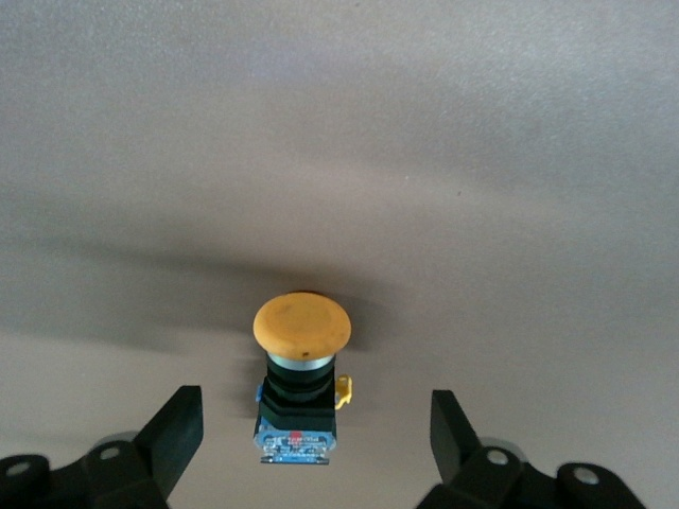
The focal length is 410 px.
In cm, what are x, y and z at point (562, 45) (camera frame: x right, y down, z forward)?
(7.5, -7.3, 13.9)

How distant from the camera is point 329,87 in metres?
0.14

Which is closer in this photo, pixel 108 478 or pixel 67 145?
pixel 108 478

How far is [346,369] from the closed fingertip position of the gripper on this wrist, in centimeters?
4.1

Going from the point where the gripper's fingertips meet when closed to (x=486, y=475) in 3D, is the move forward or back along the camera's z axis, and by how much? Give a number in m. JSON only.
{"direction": "back", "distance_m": 0.066}

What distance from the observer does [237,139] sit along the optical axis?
0.15 m

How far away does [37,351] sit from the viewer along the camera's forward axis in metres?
0.19

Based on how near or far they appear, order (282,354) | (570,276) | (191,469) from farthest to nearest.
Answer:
(191,469)
(570,276)
(282,354)

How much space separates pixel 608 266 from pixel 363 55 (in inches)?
5.42

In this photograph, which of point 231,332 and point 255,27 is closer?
point 255,27

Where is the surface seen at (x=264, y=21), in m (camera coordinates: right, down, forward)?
(-0.025, -0.077, 0.133)

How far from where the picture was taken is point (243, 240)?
0.551ft

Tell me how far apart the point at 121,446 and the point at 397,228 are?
4.66 inches

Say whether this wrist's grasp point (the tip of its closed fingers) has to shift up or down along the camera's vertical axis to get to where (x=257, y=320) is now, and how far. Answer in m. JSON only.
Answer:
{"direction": "up", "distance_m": 0.038}

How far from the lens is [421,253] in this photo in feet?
0.57

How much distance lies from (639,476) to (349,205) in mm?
248

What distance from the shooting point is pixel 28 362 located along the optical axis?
0.629 feet

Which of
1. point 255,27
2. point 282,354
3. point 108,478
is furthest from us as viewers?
point 282,354

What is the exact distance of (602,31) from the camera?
137 mm

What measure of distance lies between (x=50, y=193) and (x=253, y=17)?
101mm

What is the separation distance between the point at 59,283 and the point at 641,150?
24.1 cm

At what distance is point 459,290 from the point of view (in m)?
0.18

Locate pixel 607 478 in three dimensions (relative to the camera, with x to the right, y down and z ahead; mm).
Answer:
(62, 52, 96)

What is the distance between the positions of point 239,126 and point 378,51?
0.180ft

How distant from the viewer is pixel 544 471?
24.1 cm

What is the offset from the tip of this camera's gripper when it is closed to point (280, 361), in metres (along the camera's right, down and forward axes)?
(-0.014, -0.022, -0.003)

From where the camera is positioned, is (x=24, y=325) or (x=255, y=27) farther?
(x=24, y=325)
